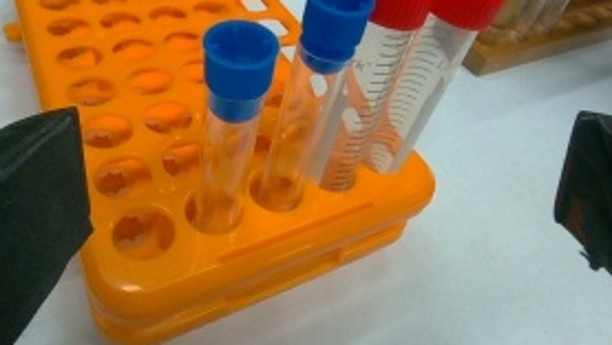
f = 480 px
Is the blue cap at [241, 45] small enough across to fit a 3 centimetres opening? Write 1 for yes and 0 for no. Answer: 1
I need the length of the blue cap at [241, 45]. Measure in cm. Just the number. Answer: 2.2
